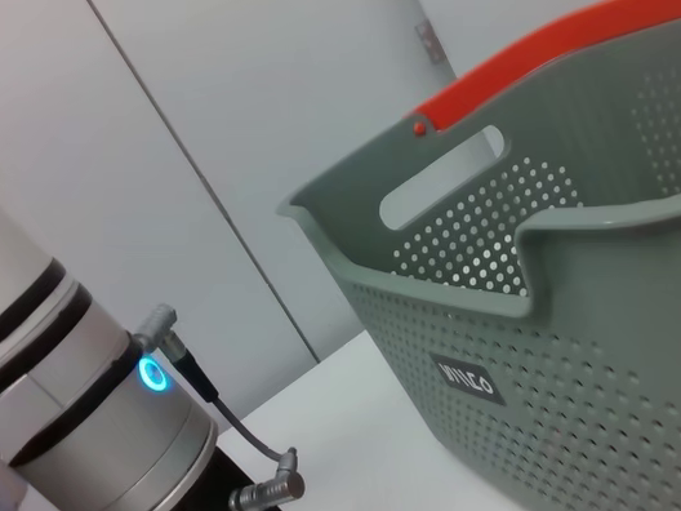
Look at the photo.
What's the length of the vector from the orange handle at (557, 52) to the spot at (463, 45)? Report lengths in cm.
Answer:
~22.7 cm.
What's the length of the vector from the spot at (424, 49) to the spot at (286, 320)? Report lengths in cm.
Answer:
~30.8 cm.
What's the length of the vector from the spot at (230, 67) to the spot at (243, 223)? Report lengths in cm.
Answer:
~14.5 cm.
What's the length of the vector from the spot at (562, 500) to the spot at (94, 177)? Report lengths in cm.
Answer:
~50.6 cm.
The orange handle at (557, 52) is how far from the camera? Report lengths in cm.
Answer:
~54.8 cm.
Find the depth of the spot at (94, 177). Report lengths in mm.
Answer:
~703 mm.
